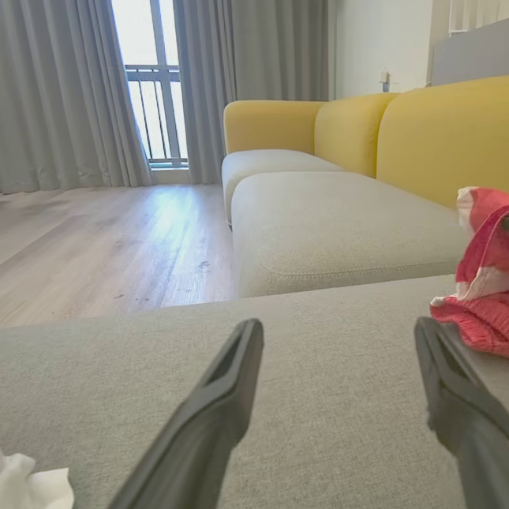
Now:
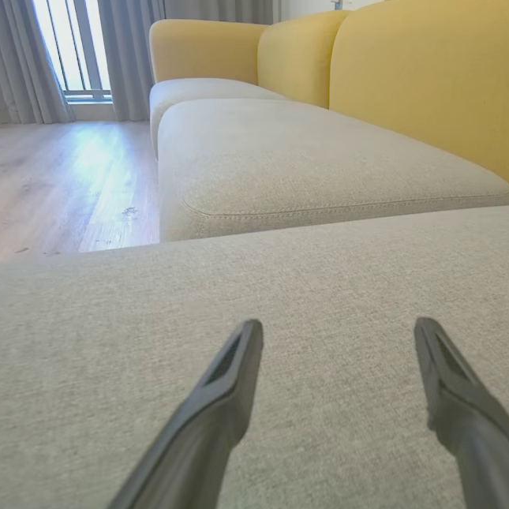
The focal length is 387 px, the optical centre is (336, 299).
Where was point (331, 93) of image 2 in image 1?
[377, 163]
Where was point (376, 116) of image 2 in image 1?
[416, 184]
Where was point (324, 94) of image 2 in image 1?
[372, 164]
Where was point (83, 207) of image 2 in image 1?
[166, 260]
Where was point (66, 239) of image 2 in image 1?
[154, 288]
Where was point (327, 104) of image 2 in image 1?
[374, 173]
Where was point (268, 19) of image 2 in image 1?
[325, 94]
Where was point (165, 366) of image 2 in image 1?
[272, 366]
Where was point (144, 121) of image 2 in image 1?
[214, 185]
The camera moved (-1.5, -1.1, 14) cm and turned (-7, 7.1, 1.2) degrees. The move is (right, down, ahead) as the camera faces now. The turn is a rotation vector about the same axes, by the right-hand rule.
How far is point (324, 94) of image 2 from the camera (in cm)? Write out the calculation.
Match in image 1: (372, 164)
Lens distortion: small
Corrected for the turn = (372, 164) rotated by (7, -7.1, -1.2) degrees = (321, 109)
Parallax in y = 109 - 94 = 15 px
Pixels from centre = 109 - 299 = -190 px
Depth = (focal length × move down - pixels from centre × move ahead) / parallax = (387 × (-1.1) - (-190) × 14) / 15 = (-425.7 - (-2660)) / 15 = 2234.3 / 15 = 149.0 cm
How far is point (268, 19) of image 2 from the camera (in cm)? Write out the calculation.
Match in image 1: (325, 94)
Lens distortion: too large to triangulate
Estimated depth ≈ 304.6 cm
